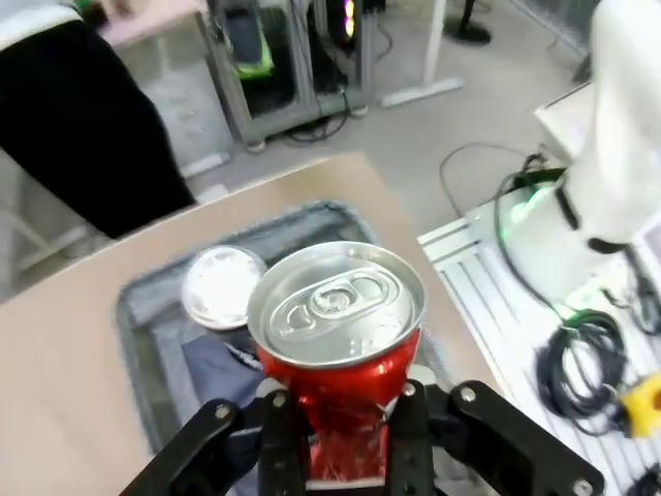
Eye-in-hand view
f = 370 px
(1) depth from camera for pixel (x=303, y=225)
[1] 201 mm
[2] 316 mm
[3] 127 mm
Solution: [2] 316 mm
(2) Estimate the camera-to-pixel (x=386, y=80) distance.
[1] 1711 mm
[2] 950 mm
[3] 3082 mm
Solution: [1] 1711 mm
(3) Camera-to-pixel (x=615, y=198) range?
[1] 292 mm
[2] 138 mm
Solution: [1] 292 mm
